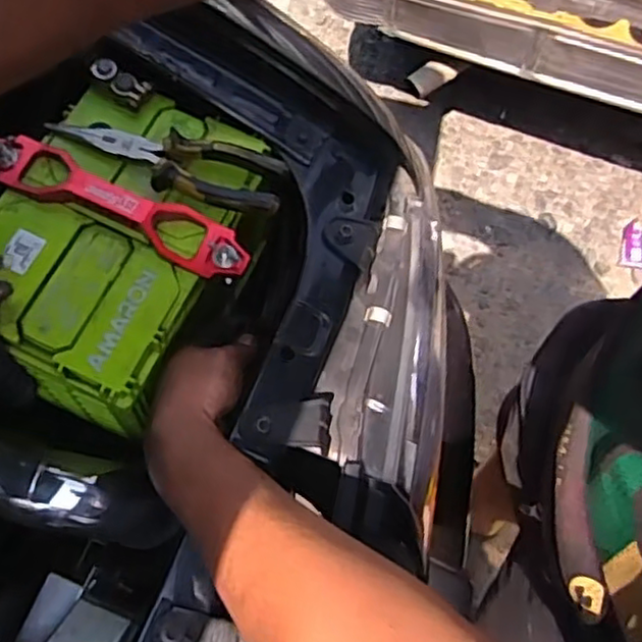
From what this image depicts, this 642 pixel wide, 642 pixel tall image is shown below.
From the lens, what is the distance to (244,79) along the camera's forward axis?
1.899 feet

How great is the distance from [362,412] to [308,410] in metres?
0.056

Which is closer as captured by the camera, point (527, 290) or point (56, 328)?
point (56, 328)

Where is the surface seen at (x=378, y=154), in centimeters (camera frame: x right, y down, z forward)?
(4.9, -14.4, 60.0)

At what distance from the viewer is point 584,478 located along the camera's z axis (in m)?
0.406

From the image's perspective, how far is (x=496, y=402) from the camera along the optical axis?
148.3 cm

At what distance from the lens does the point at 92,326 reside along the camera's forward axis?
50.6 centimetres

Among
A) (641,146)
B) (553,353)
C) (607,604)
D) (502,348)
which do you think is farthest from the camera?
(641,146)

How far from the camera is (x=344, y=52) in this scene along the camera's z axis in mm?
1793

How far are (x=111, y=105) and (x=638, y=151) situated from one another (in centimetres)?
162.4

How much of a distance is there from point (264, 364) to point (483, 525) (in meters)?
1.002

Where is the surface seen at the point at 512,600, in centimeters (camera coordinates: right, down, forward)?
(19.7, 28.9, 72.3)

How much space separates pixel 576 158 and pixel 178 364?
4.974ft

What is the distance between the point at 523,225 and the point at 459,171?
0.207 meters

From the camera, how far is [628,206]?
67.45 inches

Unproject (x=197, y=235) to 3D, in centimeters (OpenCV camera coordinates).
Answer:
(-9.8, -6.7, 54.5)

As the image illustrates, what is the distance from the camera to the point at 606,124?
183.5cm

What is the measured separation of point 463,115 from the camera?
5.894ft

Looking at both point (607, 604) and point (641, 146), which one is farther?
point (641, 146)

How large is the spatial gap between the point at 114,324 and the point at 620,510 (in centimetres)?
35.0

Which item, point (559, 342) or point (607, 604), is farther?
point (559, 342)

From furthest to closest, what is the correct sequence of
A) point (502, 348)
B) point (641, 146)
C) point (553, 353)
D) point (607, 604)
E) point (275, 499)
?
point (641, 146)
point (502, 348)
point (553, 353)
point (275, 499)
point (607, 604)

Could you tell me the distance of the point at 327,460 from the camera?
0.549 meters
